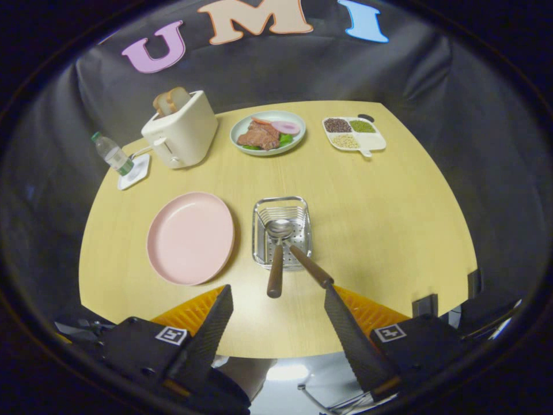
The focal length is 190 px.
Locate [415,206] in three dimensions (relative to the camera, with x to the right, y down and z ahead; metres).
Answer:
(0.294, -0.006, 0.324)

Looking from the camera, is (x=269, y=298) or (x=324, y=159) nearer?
(x=269, y=298)

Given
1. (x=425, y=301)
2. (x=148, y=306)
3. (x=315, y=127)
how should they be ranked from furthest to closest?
(x=315, y=127)
(x=148, y=306)
(x=425, y=301)

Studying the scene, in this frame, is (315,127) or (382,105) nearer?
(315,127)

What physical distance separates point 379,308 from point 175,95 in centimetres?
57.8

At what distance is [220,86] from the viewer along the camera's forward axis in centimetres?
56.3

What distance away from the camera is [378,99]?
577 mm

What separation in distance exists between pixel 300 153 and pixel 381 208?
0.241 m

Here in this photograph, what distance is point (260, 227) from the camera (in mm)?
290

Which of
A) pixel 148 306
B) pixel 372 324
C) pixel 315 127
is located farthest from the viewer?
pixel 315 127

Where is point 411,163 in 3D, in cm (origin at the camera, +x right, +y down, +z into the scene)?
(34.7, -13.4, 38.5)

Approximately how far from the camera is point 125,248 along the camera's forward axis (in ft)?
1.201

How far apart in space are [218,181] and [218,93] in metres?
0.485

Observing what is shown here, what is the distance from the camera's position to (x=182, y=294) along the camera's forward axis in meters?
0.295

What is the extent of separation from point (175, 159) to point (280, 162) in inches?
10.50

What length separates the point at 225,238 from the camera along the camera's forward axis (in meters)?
0.341

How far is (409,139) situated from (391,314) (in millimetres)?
587

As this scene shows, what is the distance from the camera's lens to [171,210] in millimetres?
382

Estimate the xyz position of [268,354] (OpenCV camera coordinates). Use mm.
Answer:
(-16, 281, 222)

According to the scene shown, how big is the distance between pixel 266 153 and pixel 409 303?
467mm

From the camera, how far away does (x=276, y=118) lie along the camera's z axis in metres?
0.516

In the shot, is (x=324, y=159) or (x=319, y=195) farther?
(x=324, y=159)

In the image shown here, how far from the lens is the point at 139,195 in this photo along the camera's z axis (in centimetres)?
45.3
